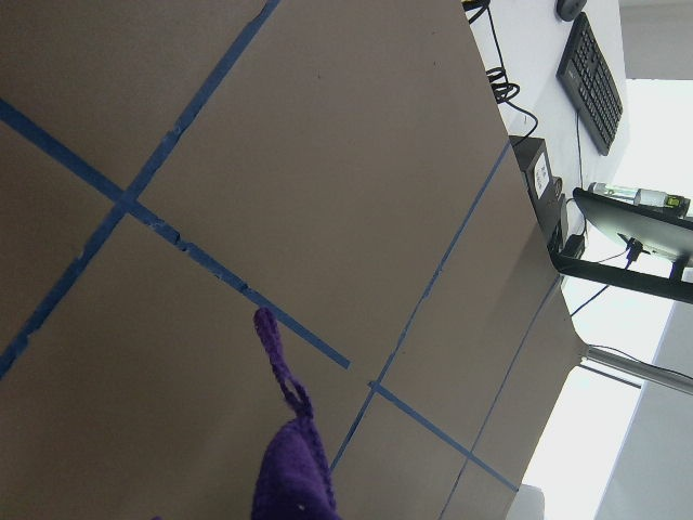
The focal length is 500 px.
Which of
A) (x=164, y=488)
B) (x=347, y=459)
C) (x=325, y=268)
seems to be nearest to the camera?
(x=164, y=488)

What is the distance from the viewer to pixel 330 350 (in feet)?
1.786

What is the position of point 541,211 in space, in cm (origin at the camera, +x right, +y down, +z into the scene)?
(38.2, -10.0, 98.8)

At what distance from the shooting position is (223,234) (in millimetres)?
405

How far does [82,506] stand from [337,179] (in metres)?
0.341

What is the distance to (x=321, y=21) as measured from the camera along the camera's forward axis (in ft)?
1.393

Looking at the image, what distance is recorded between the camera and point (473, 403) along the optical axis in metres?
0.877

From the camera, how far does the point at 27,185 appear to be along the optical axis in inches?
11.60

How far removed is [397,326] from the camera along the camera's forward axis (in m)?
0.633

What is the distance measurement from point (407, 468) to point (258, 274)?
18.07 inches

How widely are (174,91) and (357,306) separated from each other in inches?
11.84

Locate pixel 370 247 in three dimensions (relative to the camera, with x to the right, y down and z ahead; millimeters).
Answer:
(26, -17, 553)

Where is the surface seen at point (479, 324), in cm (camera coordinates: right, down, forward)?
(21.3, 9.9, 81.4)

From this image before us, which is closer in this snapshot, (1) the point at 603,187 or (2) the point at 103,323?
(2) the point at 103,323

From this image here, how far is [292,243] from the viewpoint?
1.523ft

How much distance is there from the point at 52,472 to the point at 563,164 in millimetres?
1154

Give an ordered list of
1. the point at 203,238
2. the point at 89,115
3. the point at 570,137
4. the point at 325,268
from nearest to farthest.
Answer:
the point at 89,115 < the point at 203,238 < the point at 325,268 < the point at 570,137

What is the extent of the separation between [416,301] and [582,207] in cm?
46.8

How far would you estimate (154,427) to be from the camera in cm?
40.1

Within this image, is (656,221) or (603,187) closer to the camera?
(656,221)

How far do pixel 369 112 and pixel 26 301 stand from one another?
0.337 meters

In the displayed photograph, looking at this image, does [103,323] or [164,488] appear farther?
[164,488]

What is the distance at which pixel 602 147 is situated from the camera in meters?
1.333
